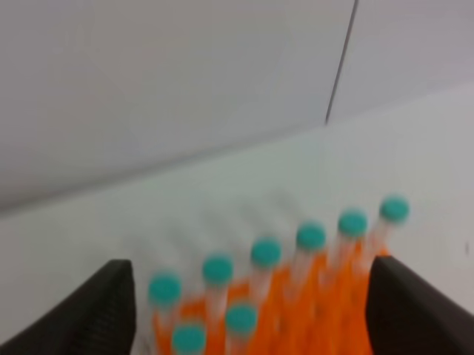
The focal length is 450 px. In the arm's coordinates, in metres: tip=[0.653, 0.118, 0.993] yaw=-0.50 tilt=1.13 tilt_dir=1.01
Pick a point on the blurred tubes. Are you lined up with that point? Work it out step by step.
Blurred tubes: pixel (266, 254)
Where the gripper would land, going straight down: below the picture
Offset right in the picture ≈ 0.035 m
Offset up in the picture ≈ 0.110 m
Picture right, in the arm's axes = (cos(yaw), sin(yaw)) = (cos(-0.50), sin(-0.50)) = (0.878, -0.479)
Picture up, in the arm's axes = (-sin(yaw), cos(yaw)) = (0.479, 0.878)
Move = offset right · picture right + offset up · picture up = 0.035 · (0.878, -0.479) + 0.110 · (0.479, 0.878) = (0.083, 0.080) m
New position = tip + move = (0.653, 0.118) + (0.083, 0.080) = (0.736, 0.198) m
Distance to move = √(0.083² + 0.080²) = 0.115 m
Lined up (within 0.02 m)? 0.115 ≥ 0.02, so no
